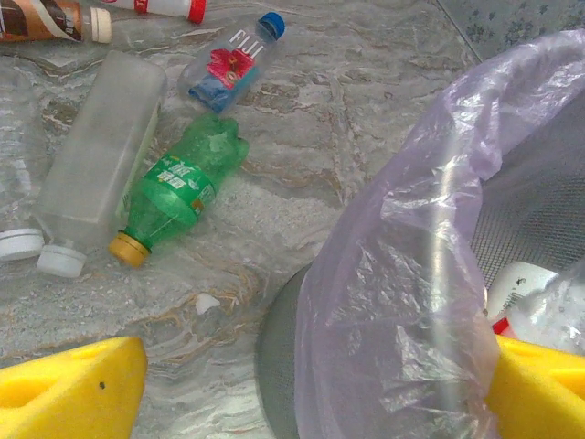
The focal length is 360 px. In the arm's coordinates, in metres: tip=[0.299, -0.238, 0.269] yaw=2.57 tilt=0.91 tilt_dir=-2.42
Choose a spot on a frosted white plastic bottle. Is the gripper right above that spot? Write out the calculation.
Frosted white plastic bottle: at (92, 174)
Where the gripper would land: (207, 371)
Error right in the picture ≈ -0.110 m
Error up in the picture ≈ 0.143 m
Picture right, in the arm's axes = (cos(yaw), sin(yaw)) = (cos(2.57), sin(2.57)) = (-0.841, 0.541)
Picture up, in the arm's axes = (-sin(yaw), cos(yaw)) = (-0.541, -0.841)
Move = error right × picture right + error up × picture up = -0.110 × (-0.841, 0.541) + 0.143 × (-0.541, -0.841) = (0.015, -0.180) m
New position = tip + move = (0.299, -0.238) + (0.015, -0.180) = (0.314, -0.418) m
Length of the move = √(0.015² + (-0.180)²) = 0.181 m
Lined up (within 0.02 m)? 0.181 ≥ 0.02, so no
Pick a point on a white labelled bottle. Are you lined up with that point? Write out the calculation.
White labelled bottle: at (23, 145)
Where the gripper would land: (207, 371)
Error right in the picture ≈ -0.179 m
Error up in the picture ≈ 0.181 m
Picture right, in the arm's axes = (cos(yaw), sin(yaw)) = (cos(2.57), sin(2.57)) = (-0.841, 0.541)
Picture up, in the arm's axes = (-sin(yaw), cos(yaw)) = (-0.541, -0.841)
Move = error right × picture right + error up × picture up = -0.179 × (-0.841, 0.541) + 0.181 × (-0.541, -0.841) = (0.053, -0.249) m
New position = tip + move = (0.299, -0.238) + (0.053, -0.249) = (0.352, -0.487) m
Length of the move = √(0.053² + (-0.249)²) = 0.255 m
Lined up (within 0.02 m)? 0.255 ≥ 0.02, so no
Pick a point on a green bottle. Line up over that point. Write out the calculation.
Green bottle: at (179, 187)
Where the gripper would land: (207, 371)
Error right in the picture ≈ -0.043 m
Error up in the picture ≈ 0.140 m
Picture right, in the arm's axes = (cos(yaw), sin(yaw)) = (cos(2.57), sin(2.57)) = (-0.841, 0.541)
Picture up, in the arm's axes = (-sin(yaw), cos(yaw)) = (-0.541, -0.841)
Move = error right × picture right + error up × picture up = -0.043 × (-0.841, 0.541) + 0.140 × (-0.541, -0.841) = (-0.040, -0.141) m
New position = tip + move = (0.299, -0.238) + (-0.040, -0.141) = (0.259, -0.379) m
Length of the move = √((-0.040)² + (-0.141)²) = 0.147 m
Lined up before moving (within 0.02 m)? 0.147 ≥ 0.02, so no
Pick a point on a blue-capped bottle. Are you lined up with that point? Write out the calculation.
Blue-capped bottle: at (228, 66)
Where the gripper would land: (207, 371)
Error right in the picture ≈ -0.012 m, after correcting for the viewing angle (in raw pixels, the point is right of the landing spot)
Error up in the picture ≈ 0.287 m
Picture right, in the arm's axes = (cos(yaw), sin(yaw)) = (cos(2.57), sin(2.57)) = (-0.841, 0.541)
Picture up, in the arm's axes = (-sin(yaw), cos(yaw)) = (-0.541, -0.841)
Move = error right × picture right + error up × picture up = -0.012 × (-0.841, 0.541) + 0.287 × (-0.541, -0.841) = (-0.145, -0.248) m
New position = tip + move = (0.299, -0.238) + (-0.145, -0.248) = (0.154, -0.486) m
Length of the move = √((-0.145)² + (-0.248)²) = 0.287 m
Lined up (within 0.02 m)? 0.287 ≥ 0.02, so no
